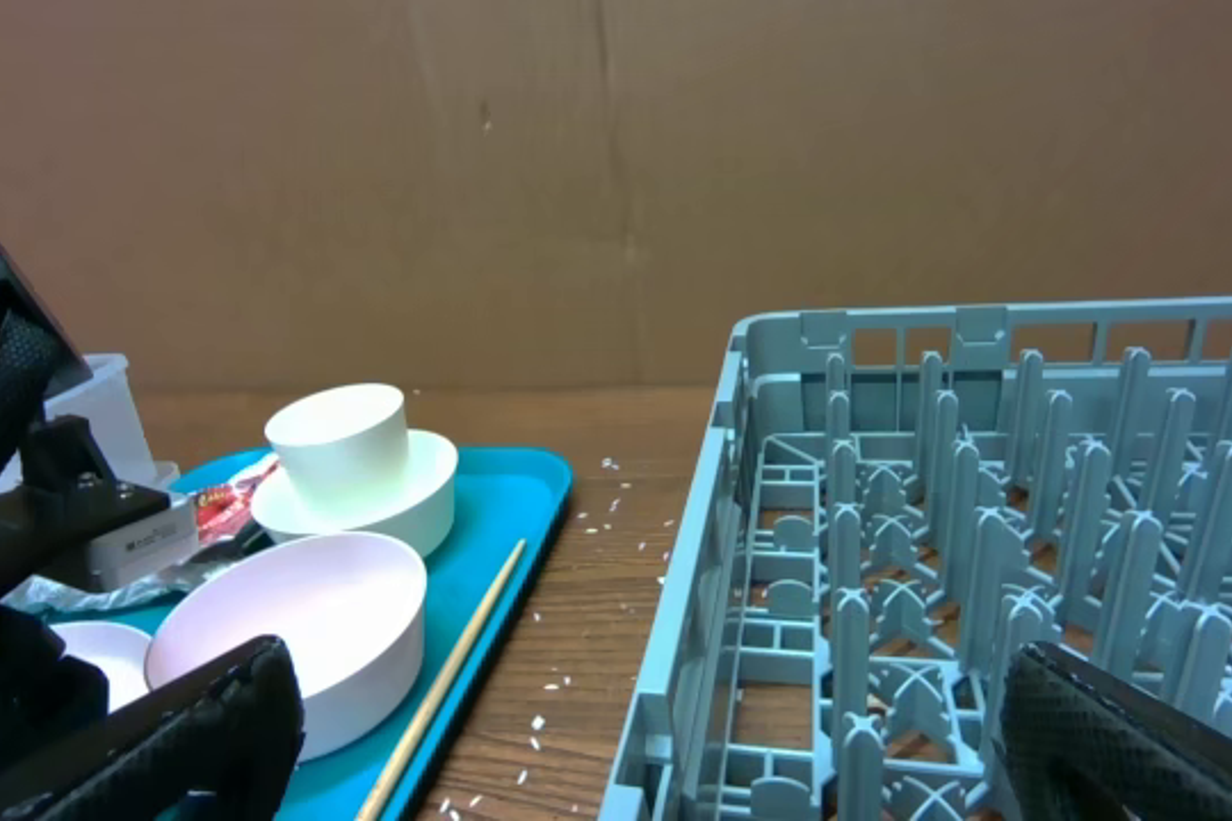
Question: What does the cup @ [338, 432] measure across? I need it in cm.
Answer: Approx. 6.9 cm.

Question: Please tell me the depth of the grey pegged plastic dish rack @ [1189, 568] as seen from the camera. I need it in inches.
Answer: Approx. 13.0 in.

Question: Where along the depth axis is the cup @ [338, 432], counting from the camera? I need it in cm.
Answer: Approx. 40.4 cm.

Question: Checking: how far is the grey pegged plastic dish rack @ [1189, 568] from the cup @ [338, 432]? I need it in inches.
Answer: Approx. 16.7 in.

